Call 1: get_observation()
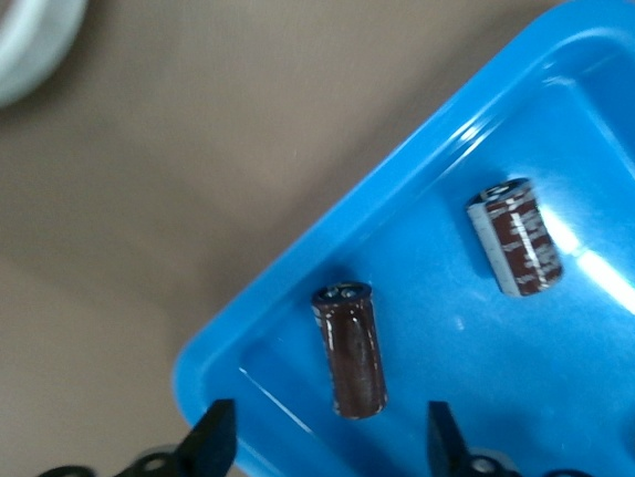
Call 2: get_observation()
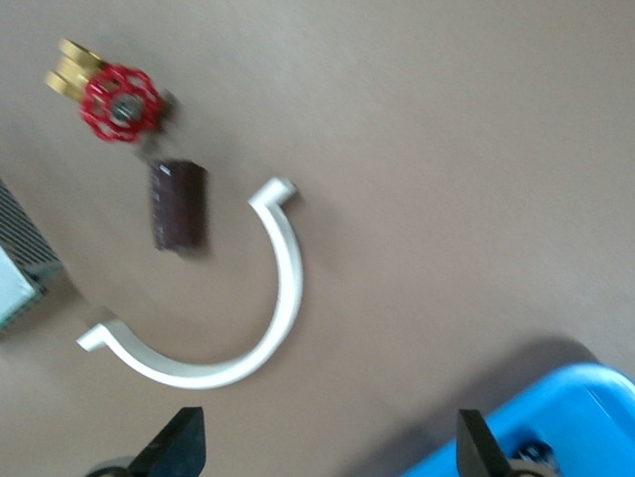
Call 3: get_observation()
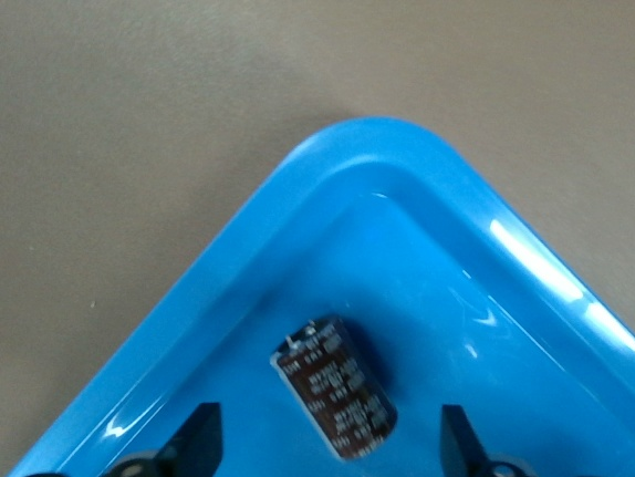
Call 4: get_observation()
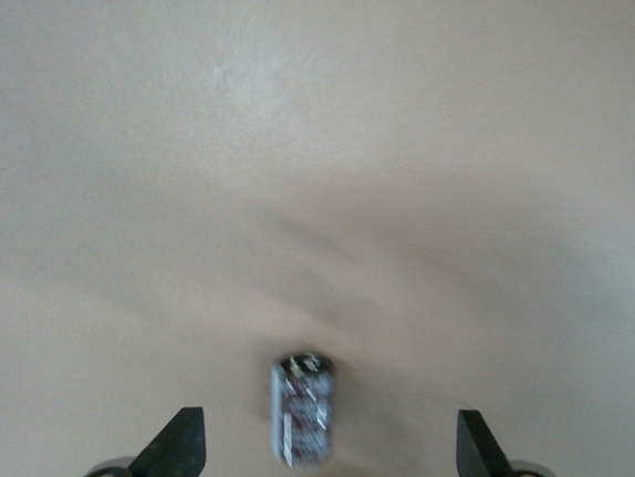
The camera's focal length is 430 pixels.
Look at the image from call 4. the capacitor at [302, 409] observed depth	8.0 in
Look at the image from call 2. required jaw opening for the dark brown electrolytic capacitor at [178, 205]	1.5 in
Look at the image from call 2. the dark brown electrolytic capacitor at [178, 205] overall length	2.5 in
